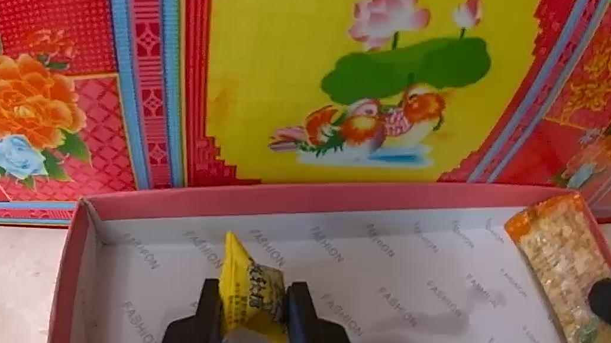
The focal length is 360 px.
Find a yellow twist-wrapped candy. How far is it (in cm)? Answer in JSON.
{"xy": [249, 286], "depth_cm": 11.1}
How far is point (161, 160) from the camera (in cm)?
12.7
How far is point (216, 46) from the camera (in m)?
0.094
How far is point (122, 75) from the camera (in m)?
0.098
